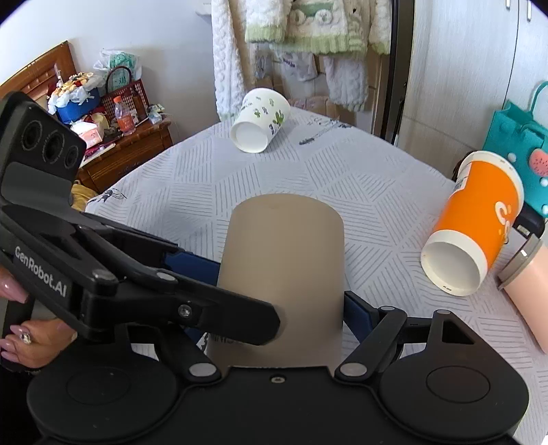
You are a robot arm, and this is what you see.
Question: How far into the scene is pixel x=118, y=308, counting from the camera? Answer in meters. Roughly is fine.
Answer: 0.06

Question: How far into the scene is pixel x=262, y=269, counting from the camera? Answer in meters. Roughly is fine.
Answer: 0.11

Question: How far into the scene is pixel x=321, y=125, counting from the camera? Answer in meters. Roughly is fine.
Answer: 0.36

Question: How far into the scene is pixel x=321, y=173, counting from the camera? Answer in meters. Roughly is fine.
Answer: 0.29

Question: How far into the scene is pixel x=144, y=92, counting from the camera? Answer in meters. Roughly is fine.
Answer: 0.95

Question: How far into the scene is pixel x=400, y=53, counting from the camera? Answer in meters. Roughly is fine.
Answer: 0.63

